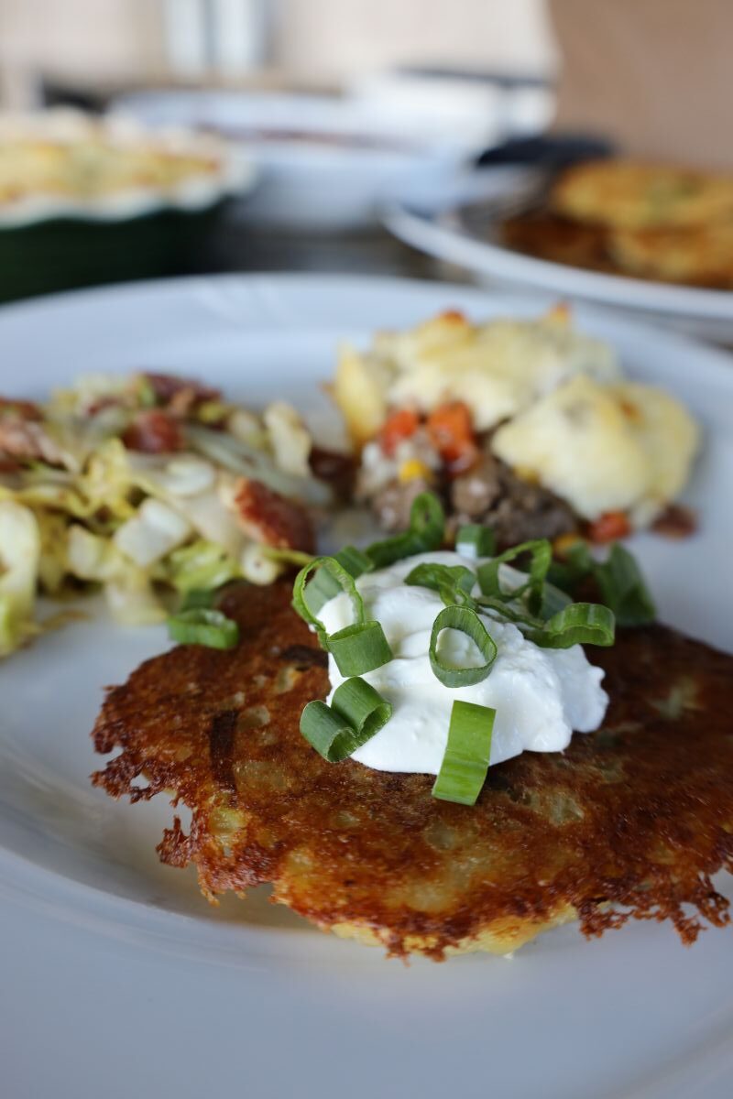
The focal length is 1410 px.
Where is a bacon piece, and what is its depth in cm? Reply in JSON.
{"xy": [273, 516], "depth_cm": 29.3}
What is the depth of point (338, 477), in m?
0.335
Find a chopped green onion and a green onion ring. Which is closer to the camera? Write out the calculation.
Chopped green onion: at (609, 582), depth ≈ 27.7 cm
Green onion ring: at (466, 754), depth ≈ 22.2 cm
Depths: 22.2 < 27.7
Closer: green onion ring
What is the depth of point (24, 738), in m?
0.252
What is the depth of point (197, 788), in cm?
22.9
